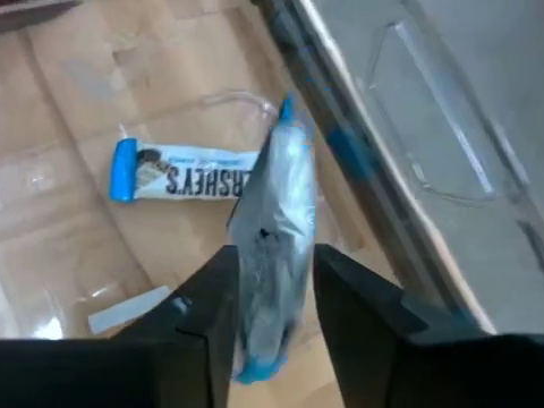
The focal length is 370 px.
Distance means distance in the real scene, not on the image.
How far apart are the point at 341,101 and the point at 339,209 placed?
0.214ft

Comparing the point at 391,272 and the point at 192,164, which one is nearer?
the point at 192,164

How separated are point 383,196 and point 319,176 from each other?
0.128ft

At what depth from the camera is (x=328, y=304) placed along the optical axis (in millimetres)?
97

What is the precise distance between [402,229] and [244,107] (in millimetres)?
118

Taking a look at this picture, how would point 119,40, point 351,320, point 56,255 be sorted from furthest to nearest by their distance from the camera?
point 119,40
point 56,255
point 351,320

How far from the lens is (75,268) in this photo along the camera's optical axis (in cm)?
17.6

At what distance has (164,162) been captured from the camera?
0.609 ft

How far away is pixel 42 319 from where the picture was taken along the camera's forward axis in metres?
0.166

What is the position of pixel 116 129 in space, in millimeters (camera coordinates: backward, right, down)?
(-197, -86, -41)

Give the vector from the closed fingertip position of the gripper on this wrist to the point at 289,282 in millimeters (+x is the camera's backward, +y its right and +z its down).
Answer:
(4, 1, 5)

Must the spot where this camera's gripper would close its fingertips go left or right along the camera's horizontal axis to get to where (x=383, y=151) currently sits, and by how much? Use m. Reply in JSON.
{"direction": "right", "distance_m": 0.062}

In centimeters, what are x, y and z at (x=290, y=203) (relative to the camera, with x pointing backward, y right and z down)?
(-10.5, 0.5, 0.0)

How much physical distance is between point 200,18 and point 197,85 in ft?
0.156

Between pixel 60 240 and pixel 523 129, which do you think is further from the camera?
pixel 523 129

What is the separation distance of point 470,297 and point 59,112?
25.0 centimetres

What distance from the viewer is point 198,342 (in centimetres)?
5.5

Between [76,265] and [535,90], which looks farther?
[535,90]

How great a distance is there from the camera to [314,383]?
0.643 ft

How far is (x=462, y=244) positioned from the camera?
22.7 cm

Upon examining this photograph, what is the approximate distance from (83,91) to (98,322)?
0.124 meters

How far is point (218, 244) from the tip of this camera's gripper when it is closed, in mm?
95

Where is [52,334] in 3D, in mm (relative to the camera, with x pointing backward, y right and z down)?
(-166, -103, 61)

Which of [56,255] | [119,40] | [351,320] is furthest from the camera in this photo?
[119,40]

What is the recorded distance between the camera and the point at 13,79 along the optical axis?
0.188 metres

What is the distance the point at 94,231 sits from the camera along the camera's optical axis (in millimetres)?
182

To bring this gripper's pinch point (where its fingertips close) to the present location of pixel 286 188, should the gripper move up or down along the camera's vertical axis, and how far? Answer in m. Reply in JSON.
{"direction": "up", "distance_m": 0.022}
